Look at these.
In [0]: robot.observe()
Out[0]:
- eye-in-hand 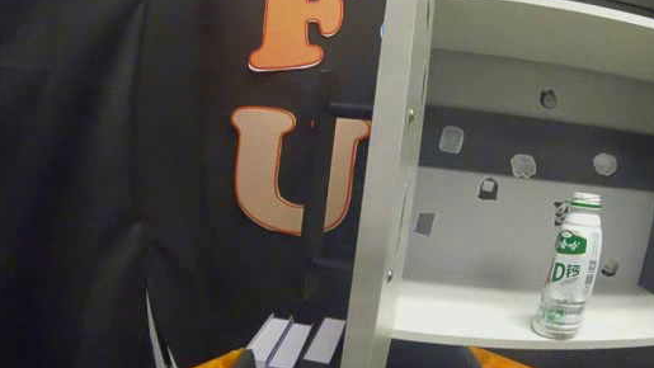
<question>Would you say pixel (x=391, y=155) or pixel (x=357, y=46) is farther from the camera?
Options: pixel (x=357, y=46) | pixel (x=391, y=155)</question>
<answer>pixel (x=357, y=46)</answer>
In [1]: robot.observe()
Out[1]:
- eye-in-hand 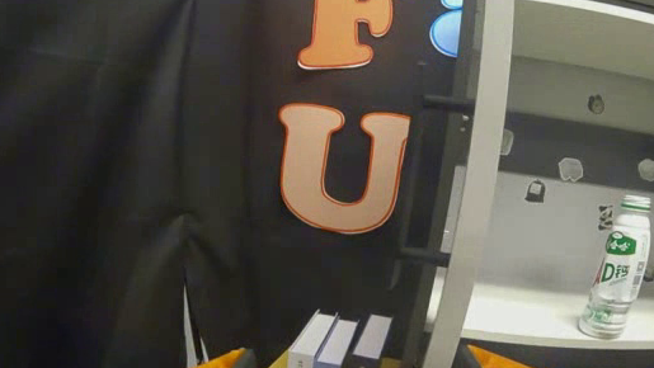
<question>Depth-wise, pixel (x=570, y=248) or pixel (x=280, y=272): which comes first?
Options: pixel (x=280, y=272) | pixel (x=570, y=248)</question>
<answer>pixel (x=570, y=248)</answer>
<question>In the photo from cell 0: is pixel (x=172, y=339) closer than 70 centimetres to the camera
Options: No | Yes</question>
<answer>No</answer>
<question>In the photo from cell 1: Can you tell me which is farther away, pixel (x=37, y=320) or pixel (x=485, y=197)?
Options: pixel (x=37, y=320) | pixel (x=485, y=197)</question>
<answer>pixel (x=37, y=320)</answer>
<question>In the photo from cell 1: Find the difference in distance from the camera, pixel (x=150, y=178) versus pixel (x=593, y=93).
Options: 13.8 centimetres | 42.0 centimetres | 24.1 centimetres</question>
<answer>24.1 centimetres</answer>
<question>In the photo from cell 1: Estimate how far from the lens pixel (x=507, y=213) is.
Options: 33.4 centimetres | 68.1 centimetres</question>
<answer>68.1 centimetres</answer>
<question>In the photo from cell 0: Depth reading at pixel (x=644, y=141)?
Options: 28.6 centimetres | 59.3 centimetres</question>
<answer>59.3 centimetres</answer>
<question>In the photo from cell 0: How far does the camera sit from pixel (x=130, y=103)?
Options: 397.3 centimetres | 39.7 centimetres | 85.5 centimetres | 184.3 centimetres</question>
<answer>85.5 centimetres</answer>
